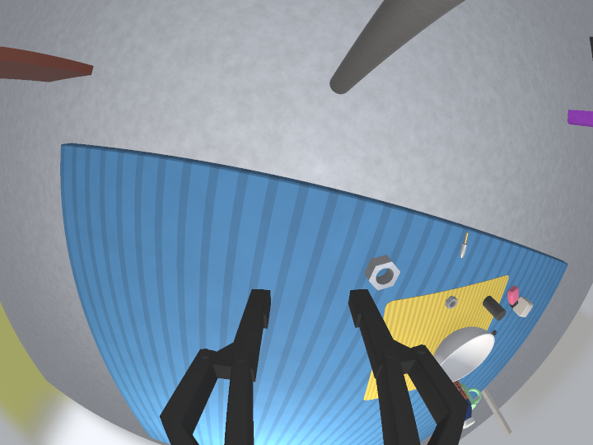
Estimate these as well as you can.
Now find how far the plug @ (x=464, y=246) is from the surface at (x=218, y=324). In m, please. Answer: ~0.389 m.
Now determine: the plug @ (x=464, y=246) or the surface at (x=47, y=211), which is farther from the camera? Answer: The surface at (x=47, y=211).
is the camera less than 0.2 m away from the nut @ (x=386, y=277) Answer: No.
The cylinder @ (x=494, y=307) vs the bowl @ (x=465, y=353), which is nearer the lens? Answer: The cylinder.
